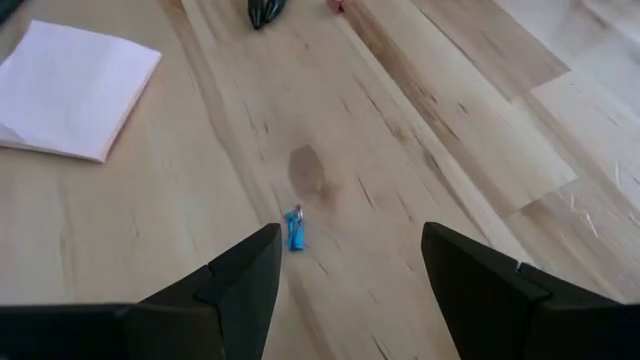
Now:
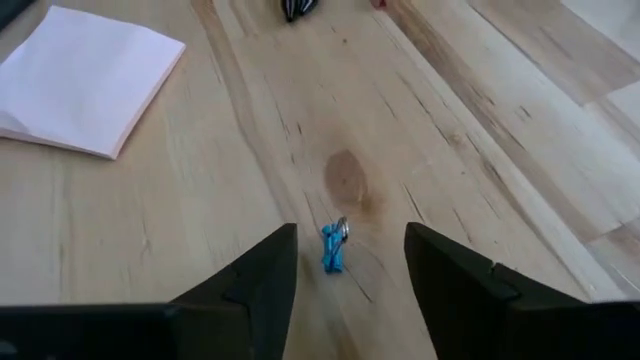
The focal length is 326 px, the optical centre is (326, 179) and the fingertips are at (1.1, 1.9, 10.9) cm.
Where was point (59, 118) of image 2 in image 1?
[50, 127]
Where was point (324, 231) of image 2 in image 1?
[287, 217]
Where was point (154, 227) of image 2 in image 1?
[142, 221]
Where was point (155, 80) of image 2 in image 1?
[134, 90]
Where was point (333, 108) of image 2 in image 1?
[296, 109]
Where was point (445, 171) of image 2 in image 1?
[392, 162]
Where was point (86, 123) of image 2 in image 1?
[75, 131]
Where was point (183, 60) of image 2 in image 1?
[160, 68]
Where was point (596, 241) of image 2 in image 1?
[512, 216]
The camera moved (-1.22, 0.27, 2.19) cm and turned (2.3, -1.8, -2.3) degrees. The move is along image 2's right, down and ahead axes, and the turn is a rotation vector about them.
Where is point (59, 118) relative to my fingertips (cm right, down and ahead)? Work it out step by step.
Match in image 1: (50, 127)
Lens distortion: small
Corrected for the turn = (50, 127) rotated by (-2.3, 1.8, 2.3) degrees = (71, 131)
Disparity in y = 131 - 118 = 13 px
Pixels from centre = 131 - 179 = -48 px
Depth = (focal length * move down - pixels from centre * move ahead) / disparity = (326 * 0.27 - (-48) * 2.19) / 13 = (88.02 - (-105.12)) / 13 = 193.14 / 13 = 14.9 cm
Right of the camera: about -12.4 cm
Down from the camera: about -2.8 cm
From the fingertips = (right, down, depth) - fingertips = (-12.4, -2.8, 14.9) - (1.1, 1.9, 10.9) = (-13.5, -4.7, 4.0) cm
Between the fingers? no
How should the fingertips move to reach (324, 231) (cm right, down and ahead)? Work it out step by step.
Match in image 1: (287, 217)
Lens distortion: small
Corrected for the turn = (287, 217) rotated by (-2.3, 1.8, 2.3) degrees = (295, 229)
Disparity in x = 295 - 324 = -29 px
Pixels from centre = 295 - 326 = -31 px
Depth = (focal length * move right - pixels from centre * move ahead) / disparity = (326 * (-1.22) - (-31) * 2.19) / (-29) = (-397.72 - (-67.89)) / (-29) = -329.83 / (-29) = 11.4 cm
Right of the camera = (x - centre x) * depth / focal length = (324 - 326) * 11.4 / 326 = -0.1 cm
Down from the camera = (y - centre y) * depth / focal length = (231 - 179) * 11.4 / 326 = 1.8 cm
From the fingertips = (right, down, depth) - fingertips = (-0.1, 1.8, 11.4) - (1.1, 1.9, 10.9) = (-1.2, -0.1, 0.5) cm
Between the fingers? yes
